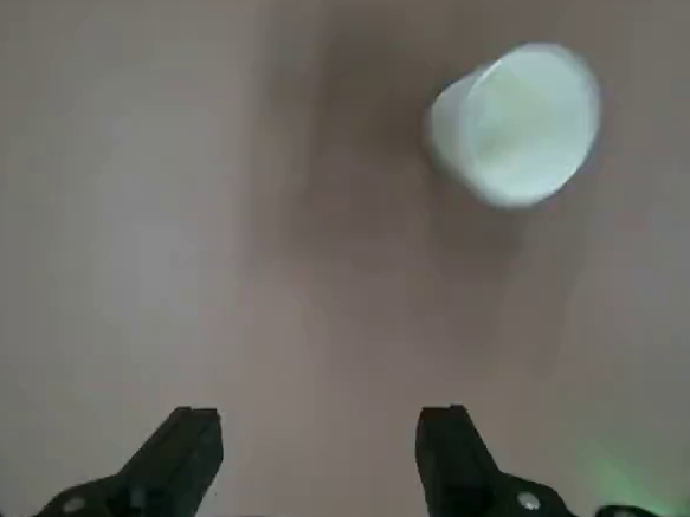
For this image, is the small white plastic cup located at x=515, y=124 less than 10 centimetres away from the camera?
no
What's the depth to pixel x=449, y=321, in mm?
360
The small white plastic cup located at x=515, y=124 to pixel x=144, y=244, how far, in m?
0.238
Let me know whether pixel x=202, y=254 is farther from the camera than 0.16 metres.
yes
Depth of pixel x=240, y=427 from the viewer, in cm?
35.5
